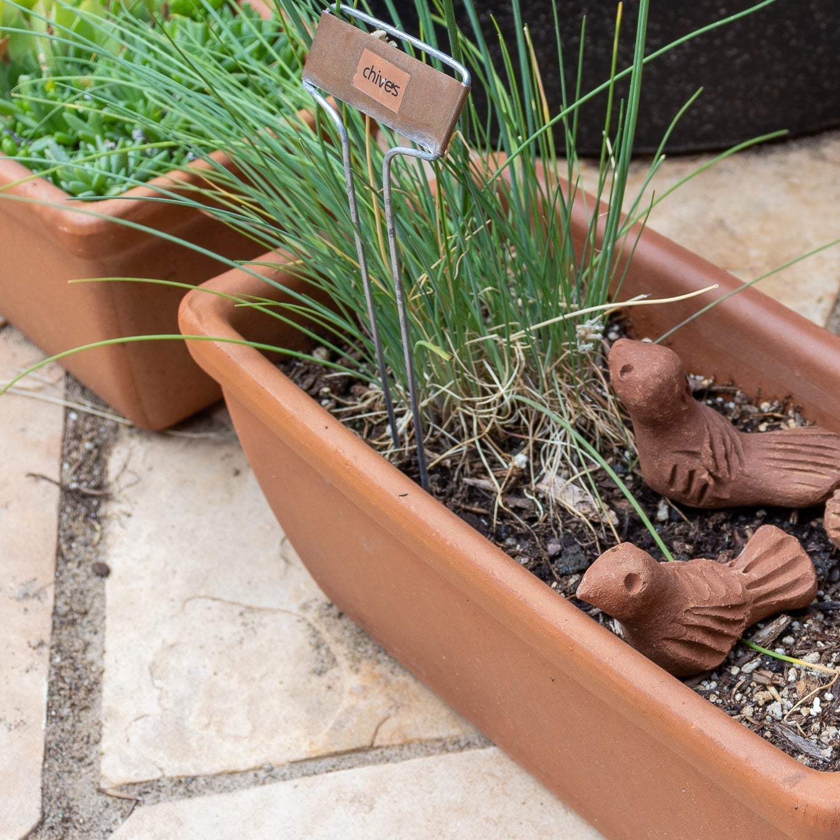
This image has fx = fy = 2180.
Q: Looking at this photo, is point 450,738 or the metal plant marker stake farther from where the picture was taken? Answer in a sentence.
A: The farther one is point 450,738.
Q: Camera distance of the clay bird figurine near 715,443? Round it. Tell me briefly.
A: Roughly 32 inches from the viewpoint.
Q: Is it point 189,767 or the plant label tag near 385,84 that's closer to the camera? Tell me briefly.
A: The plant label tag near 385,84, it seems.
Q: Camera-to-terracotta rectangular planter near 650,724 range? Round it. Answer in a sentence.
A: The terracotta rectangular planter near 650,724 sits about 28 inches away.
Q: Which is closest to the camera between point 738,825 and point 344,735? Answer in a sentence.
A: It's point 738,825.
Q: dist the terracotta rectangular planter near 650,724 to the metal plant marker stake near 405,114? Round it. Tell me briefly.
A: approx 9 inches
